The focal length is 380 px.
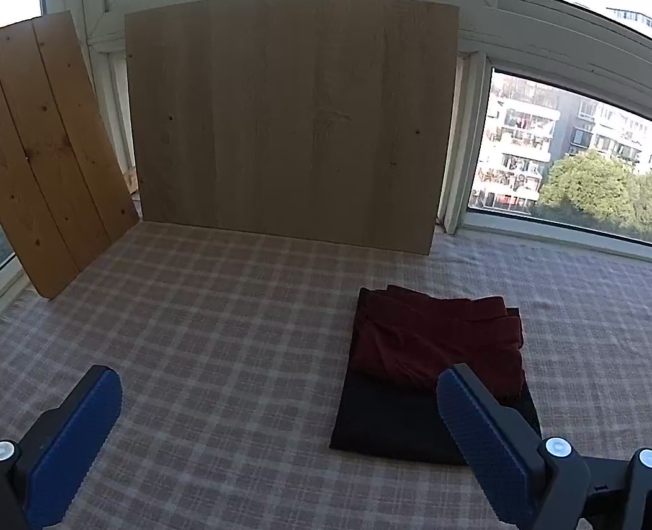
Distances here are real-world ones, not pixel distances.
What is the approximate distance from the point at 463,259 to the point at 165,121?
568 millimetres

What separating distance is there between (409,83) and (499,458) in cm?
53.8

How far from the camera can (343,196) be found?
0.61 m

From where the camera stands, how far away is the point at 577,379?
43.6cm

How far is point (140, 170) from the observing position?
0.64m

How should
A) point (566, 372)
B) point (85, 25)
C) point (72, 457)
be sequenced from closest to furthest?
point (72, 457) < point (566, 372) < point (85, 25)

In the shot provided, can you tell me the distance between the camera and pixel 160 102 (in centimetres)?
56.9

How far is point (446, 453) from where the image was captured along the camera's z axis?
35.3 centimetres

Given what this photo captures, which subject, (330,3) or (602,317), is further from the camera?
(602,317)

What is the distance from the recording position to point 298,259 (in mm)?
620

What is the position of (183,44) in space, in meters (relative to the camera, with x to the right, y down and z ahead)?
(-0.221, -0.357, 0.513)

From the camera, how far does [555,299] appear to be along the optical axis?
1.850 ft

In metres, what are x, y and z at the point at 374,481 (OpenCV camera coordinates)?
(0.055, 0.218, 0.342)

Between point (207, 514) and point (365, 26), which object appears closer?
point (207, 514)

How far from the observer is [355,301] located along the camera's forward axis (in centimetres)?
54.8

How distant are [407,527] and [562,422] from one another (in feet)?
0.79

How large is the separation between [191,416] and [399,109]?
49.9 cm

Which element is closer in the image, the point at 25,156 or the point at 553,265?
the point at 25,156

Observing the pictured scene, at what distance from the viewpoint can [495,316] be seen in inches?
18.36

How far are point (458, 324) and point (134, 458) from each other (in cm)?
41.4

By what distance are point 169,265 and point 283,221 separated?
0.21 metres

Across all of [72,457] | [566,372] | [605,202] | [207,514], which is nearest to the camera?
[72,457]

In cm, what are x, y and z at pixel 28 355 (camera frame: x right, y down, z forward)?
(-41.8, 13.4, 41.3)
